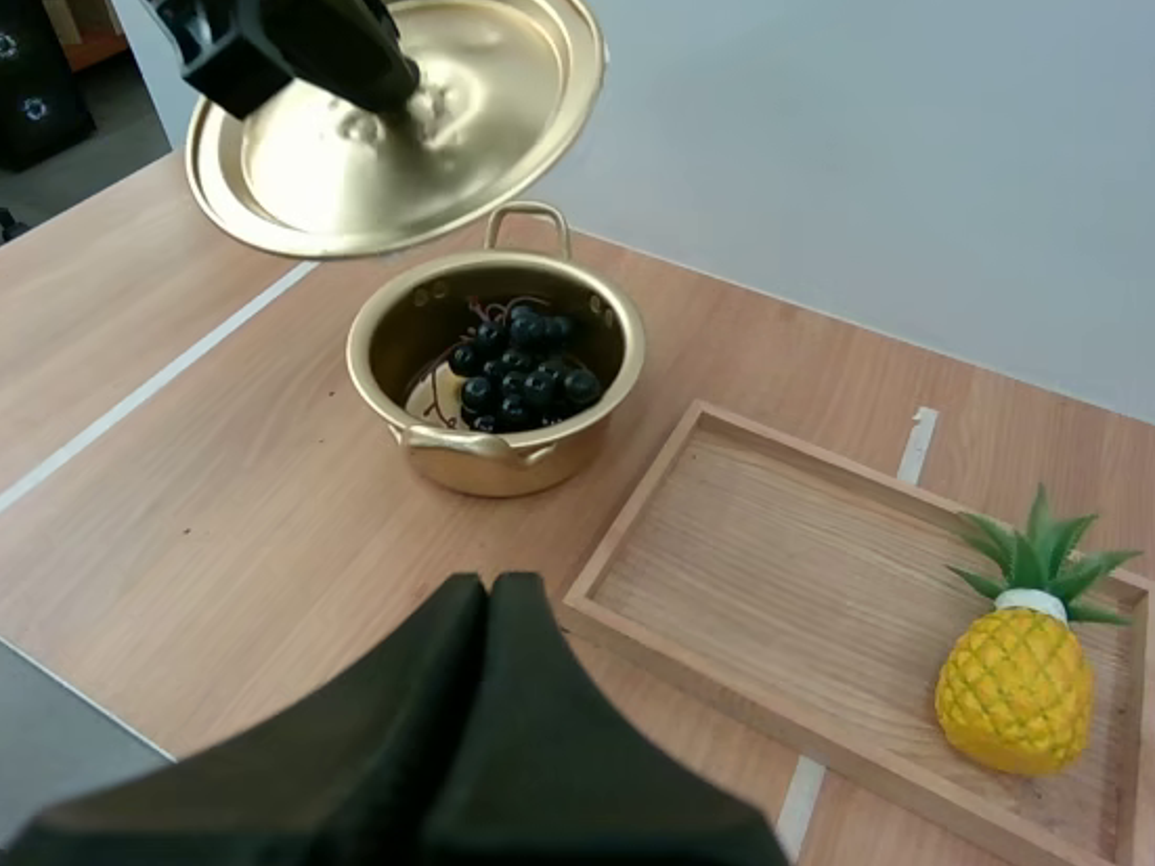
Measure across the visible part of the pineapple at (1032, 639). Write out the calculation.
True size ≈ 11.8 cm
Endpoints: (1012, 773), (1051, 516)
Apparent size = √((1051 - 1012)² + (773 - 516)²) = 260 px
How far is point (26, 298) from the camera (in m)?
0.580
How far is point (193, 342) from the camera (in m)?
0.551
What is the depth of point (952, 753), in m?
0.359
